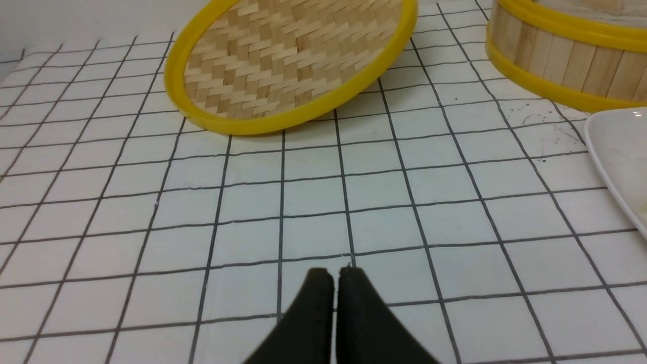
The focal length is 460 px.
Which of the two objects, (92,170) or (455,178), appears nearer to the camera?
(455,178)

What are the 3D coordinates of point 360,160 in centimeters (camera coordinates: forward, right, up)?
(36.7, 2.8, 2.2)

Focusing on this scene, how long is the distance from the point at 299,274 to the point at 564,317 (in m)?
0.154

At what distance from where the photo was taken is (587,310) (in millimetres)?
256

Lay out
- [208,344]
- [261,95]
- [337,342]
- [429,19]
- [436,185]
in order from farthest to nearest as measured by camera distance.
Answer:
[429,19] > [261,95] > [436,185] > [208,344] > [337,342]

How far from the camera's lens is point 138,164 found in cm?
38.3

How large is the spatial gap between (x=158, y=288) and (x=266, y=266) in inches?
2.67

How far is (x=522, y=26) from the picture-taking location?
399 mm

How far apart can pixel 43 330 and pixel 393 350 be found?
0.881 feet

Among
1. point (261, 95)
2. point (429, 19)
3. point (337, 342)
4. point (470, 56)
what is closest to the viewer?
point (337, 342)

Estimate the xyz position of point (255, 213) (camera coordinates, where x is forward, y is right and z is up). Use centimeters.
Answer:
(33.1, -5.1, -1.9)

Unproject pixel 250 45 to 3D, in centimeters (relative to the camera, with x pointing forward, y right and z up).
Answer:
(49.2, -8.0, 15.3)

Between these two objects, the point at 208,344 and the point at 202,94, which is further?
the point at 202,94

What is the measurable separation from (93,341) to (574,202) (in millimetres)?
319

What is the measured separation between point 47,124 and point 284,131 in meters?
0.232

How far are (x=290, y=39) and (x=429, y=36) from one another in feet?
0.519

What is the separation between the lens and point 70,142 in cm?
41.3

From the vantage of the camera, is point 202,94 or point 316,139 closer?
point 316,139

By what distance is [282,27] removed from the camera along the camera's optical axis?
19.57 inches

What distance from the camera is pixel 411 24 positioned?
389mm

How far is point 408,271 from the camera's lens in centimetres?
28.4

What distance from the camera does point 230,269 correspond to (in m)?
0.295

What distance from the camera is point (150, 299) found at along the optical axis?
0.925 feet
